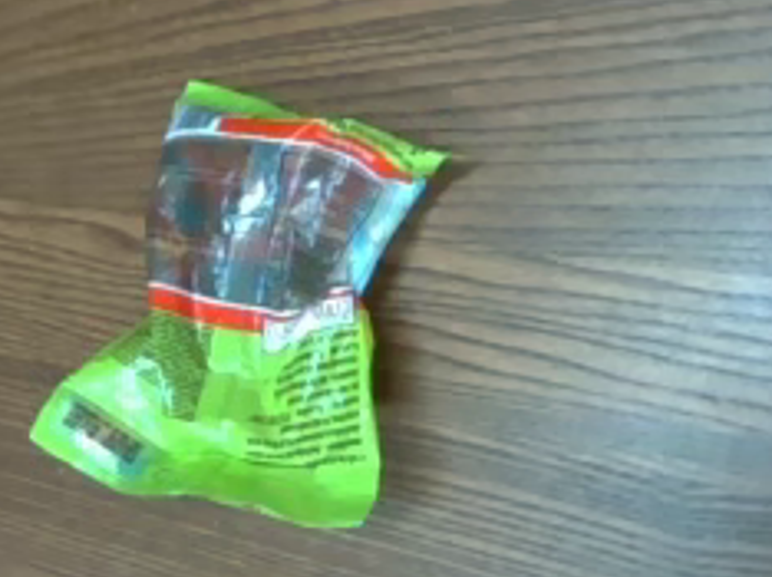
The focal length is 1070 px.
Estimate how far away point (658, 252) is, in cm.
38.5
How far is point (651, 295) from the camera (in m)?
0.38
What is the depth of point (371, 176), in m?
0.41
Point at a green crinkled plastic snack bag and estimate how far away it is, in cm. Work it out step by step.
Location: (219, 407)
Opposite edges: (196, 493), (293, 116)
Size in the image = sqrt((293 - 196)**2 + (493 - 116)**2) = 389 px
Actual size ~ 14.8 cm
Depth = focal length * actual size / size in the image = 1070 * 14.8 / 389 = 40.7 cm
